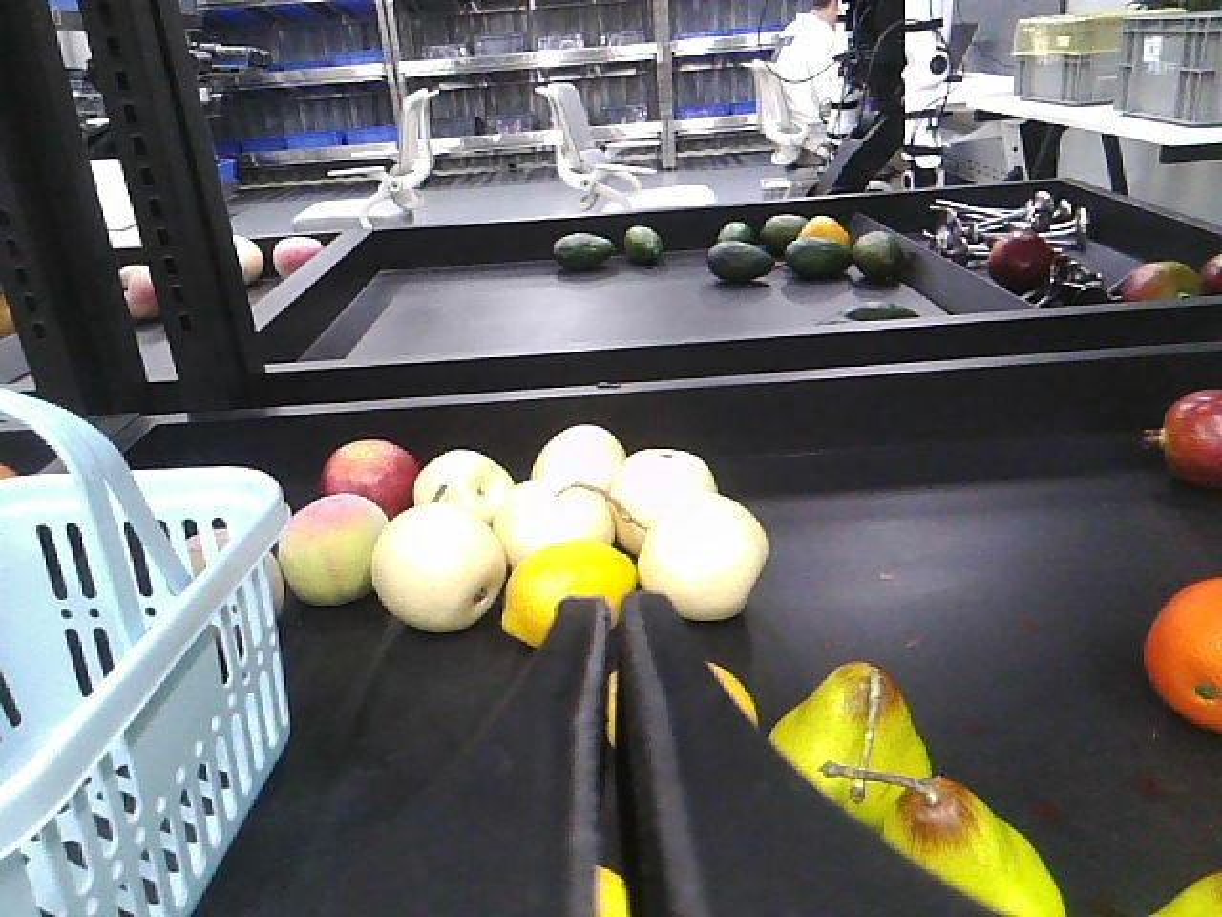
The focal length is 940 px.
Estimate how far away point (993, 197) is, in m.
1.57
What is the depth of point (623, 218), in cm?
158.5
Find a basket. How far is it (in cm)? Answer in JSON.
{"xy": [142, 673], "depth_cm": 35.4}
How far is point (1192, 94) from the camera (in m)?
2.07
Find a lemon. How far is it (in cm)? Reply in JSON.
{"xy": [558, 572], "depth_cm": 57.9}
